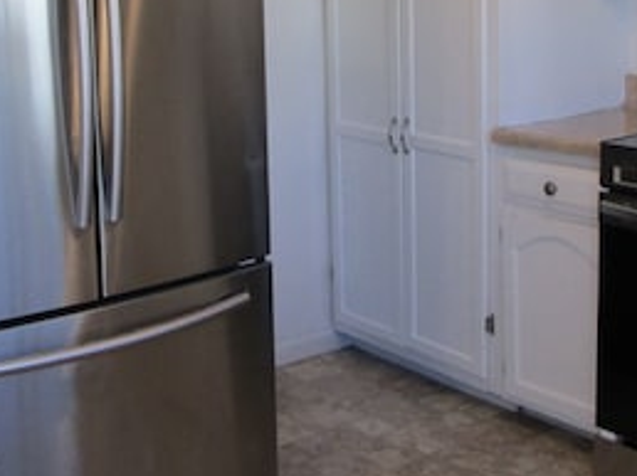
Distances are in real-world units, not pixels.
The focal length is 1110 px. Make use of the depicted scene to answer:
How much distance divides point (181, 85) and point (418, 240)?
134cm

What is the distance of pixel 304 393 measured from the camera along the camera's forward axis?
375 centimetres

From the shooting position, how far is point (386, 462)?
3.26 meters

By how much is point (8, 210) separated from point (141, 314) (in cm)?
39

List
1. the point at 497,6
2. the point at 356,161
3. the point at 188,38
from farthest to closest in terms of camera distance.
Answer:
the point at 356,161, the point at 497,6, the point at 188,38

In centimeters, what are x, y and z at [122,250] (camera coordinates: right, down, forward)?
(-42, 2, 244)

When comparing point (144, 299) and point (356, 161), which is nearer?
point (144, 299)

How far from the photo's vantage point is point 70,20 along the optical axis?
7.43ft

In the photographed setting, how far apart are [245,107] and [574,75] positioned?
1.27m

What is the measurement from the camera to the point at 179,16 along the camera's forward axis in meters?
2.43

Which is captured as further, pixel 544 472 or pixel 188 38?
pixel 544 472

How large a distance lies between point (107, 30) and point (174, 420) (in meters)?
0.90

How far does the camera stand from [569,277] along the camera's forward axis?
3129 millimetres

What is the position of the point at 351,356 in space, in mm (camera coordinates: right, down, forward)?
(120, 414, 4051)

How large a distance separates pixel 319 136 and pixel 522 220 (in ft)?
3.09

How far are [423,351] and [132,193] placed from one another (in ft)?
4.99

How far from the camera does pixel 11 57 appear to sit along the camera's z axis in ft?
7.27

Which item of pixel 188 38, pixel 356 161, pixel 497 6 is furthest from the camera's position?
pixel 356 161

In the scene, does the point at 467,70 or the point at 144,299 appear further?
the point at 467,70

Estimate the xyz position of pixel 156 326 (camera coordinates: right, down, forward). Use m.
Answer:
(-0.36, 0.19, 2.52)

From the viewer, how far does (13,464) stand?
2394 mm

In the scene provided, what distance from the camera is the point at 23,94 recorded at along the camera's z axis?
224 centimetres

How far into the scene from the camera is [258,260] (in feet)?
8.83
